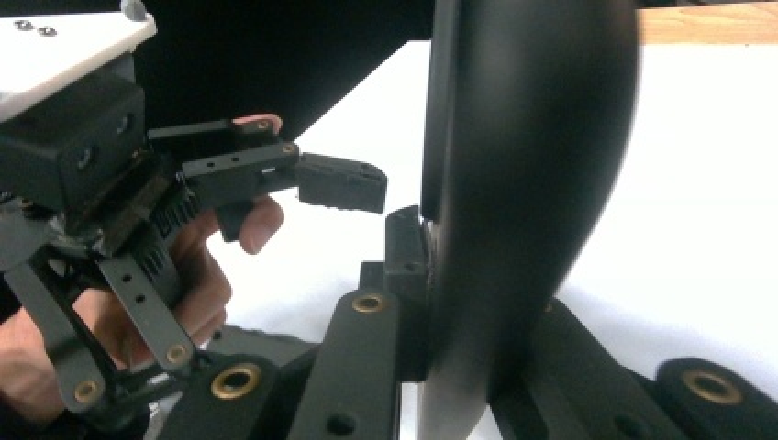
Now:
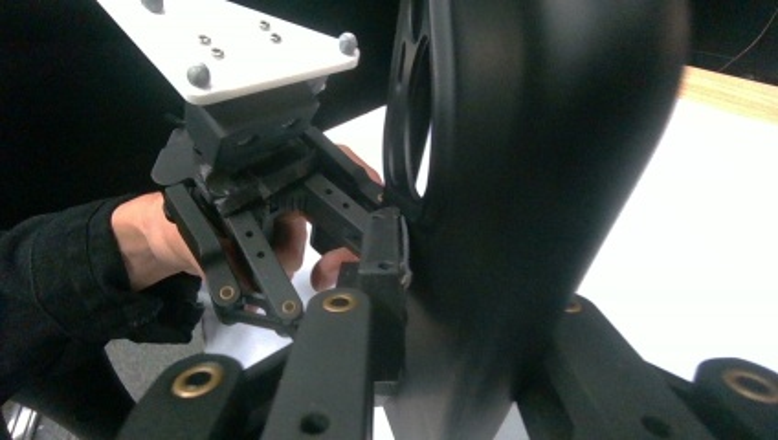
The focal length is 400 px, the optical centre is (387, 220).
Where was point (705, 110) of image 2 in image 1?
hidden
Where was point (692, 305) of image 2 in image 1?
[633, 237]
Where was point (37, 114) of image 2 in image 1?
out of view
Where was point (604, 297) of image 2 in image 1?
hidden
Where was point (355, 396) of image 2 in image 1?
on the gripper
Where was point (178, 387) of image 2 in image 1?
on the gripper
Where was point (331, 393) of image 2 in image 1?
on the gripper
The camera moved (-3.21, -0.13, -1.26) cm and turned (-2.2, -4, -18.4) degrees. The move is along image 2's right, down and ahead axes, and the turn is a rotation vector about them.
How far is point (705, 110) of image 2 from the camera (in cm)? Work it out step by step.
In image 1: hidden, so can't triangulate
Estimated depth ≈ 36.8 cm
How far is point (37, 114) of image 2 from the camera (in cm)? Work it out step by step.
In image 1: out of view, so can't triangulate
Estimated depth ≈ 64.2 cm
